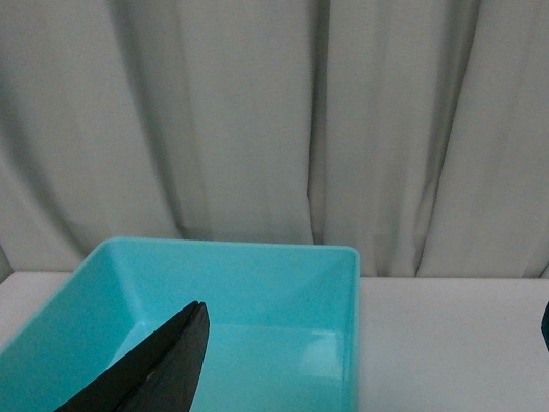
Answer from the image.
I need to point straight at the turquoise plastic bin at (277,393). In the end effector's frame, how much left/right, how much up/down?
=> 57 mm to the left, 254 mm down
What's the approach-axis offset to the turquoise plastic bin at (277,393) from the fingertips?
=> around 166 mm
